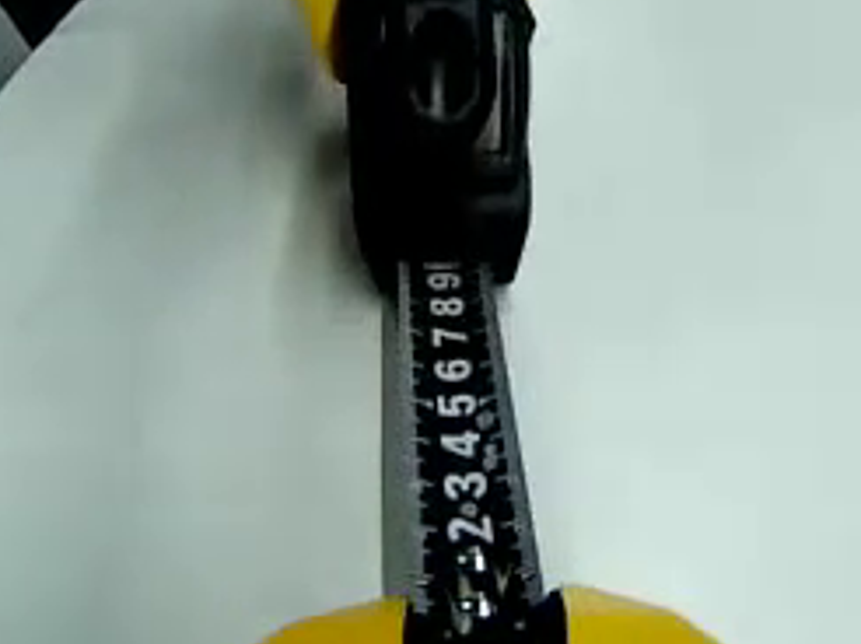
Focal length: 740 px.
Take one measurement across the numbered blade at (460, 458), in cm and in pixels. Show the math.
Physical size ≈ 2.5 cm
Endpoints: (388, 470), (516, 449)
Apparent size = √((516 − 388)² + (470 − 449)²) = 130 px
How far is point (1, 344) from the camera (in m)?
0.19
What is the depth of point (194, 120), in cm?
27.4
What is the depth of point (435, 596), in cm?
11.8
